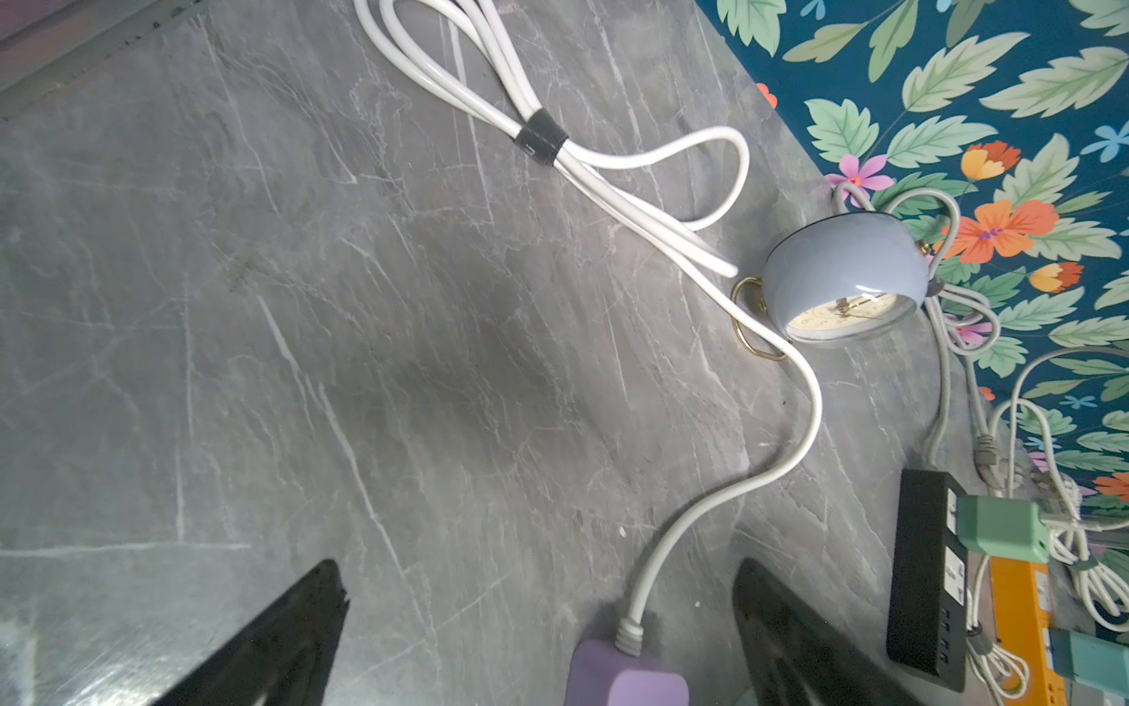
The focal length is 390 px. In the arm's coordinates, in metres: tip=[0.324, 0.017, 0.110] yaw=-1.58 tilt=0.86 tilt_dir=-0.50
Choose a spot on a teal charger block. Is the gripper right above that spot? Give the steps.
Teal charger block: at (1001, 528)
Spot straight below the gripper: (444, 528)
Gap right in the image ~ 0.437 m
Gap up in the image ~ -0.023 m
Image right, in the arm's axes = (cos(yaw), sin(yaw)) = (cos(-1.58), sin(-1.58)) = (-0.009, -1.000)
Image up, in the arm's axes = (-sin(yaw), cos(yaw)) = (1.000, -0.009)
Move = gap right * image right + gap up * image up = 0.437 * (-0.009, -1.000) + (-0.023) * (1.000, -0.009) = (-0.027, -0.437) m
New position = tip + move = (0.324, 0.017) + (-0.027, -0.437) = (0.297, -0.420) m
Length of the move = sqrt((-0.027)**2 + (-0.437)**2) = 0.438 m
Lined up (within 0.02 m)? 0.438 >= 0.02, so no
